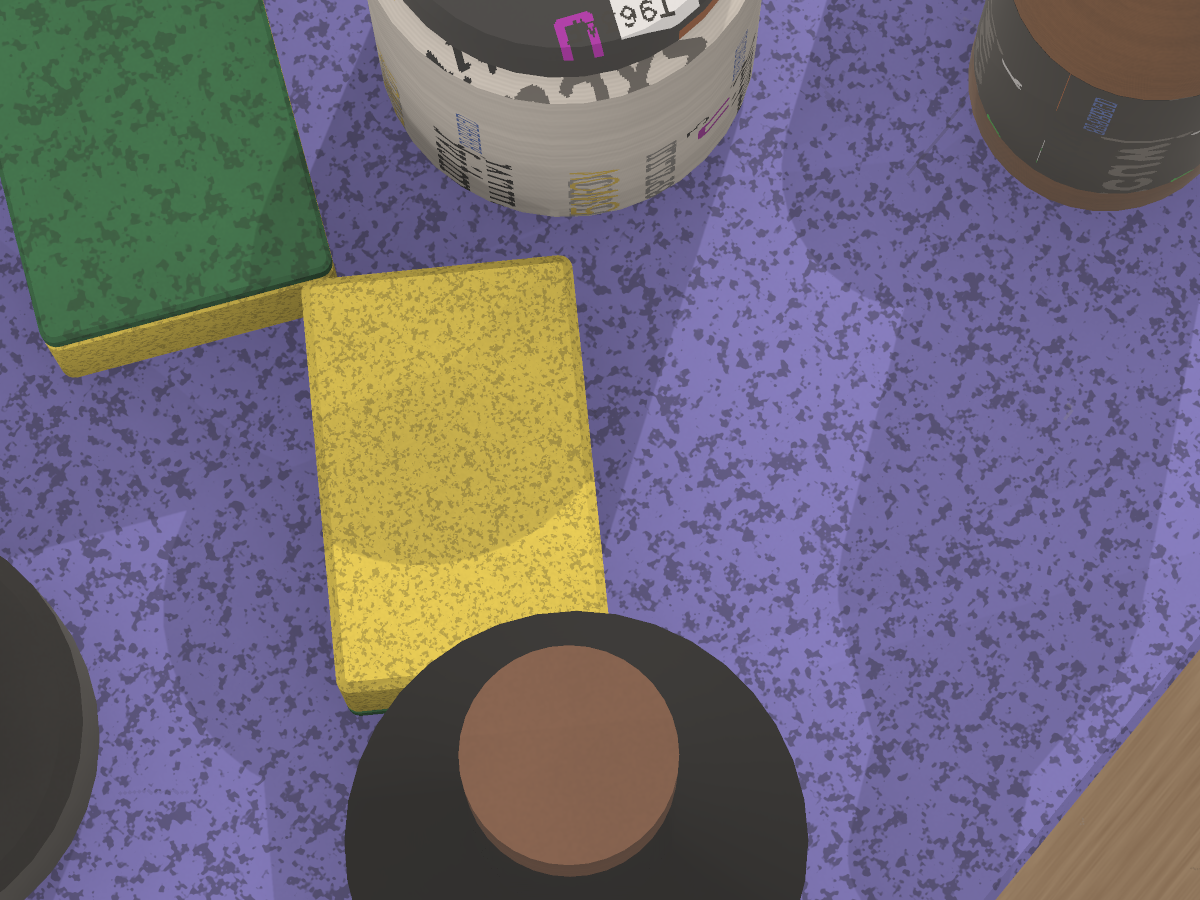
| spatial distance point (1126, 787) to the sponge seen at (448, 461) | 80.0 centimeters |
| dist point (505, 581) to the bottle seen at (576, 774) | 27.3 centimeters |
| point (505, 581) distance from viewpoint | 82.0 centimeters |
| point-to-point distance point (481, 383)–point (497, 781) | 28.6 centimeters |
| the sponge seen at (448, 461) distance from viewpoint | 82.4 centimeters |
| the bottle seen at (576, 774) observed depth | 54.8 centimeters |
